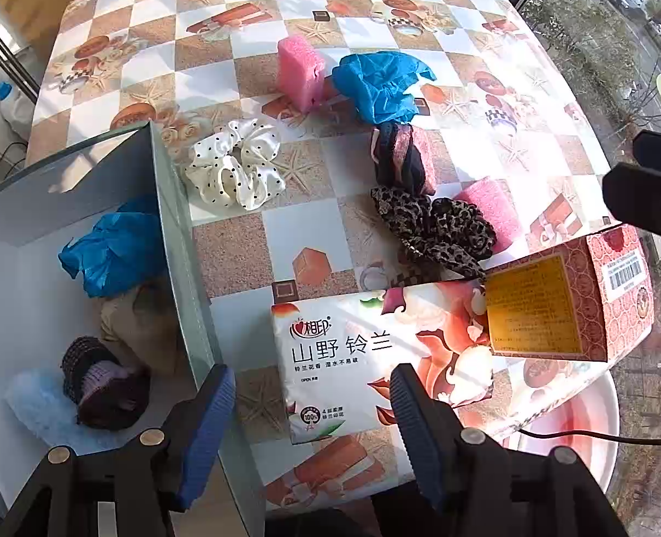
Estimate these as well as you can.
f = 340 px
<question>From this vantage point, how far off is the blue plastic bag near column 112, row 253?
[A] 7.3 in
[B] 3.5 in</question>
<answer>[A] 7.3 in</answer>
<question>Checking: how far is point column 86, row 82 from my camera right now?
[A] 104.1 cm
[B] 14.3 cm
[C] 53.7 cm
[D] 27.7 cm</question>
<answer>[D] 27.7 cm</answer>
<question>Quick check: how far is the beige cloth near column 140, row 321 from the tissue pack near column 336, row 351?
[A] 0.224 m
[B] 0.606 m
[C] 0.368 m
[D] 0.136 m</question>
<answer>[D] 0.136 m</answer>
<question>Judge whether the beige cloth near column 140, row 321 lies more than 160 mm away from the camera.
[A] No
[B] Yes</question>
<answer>[B] Yes</answer>
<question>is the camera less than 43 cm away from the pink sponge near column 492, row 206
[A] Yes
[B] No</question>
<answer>[A] Yes</answer>
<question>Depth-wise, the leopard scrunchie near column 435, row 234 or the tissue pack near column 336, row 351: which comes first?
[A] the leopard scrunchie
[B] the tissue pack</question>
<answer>[B] the tissue pack</answer>
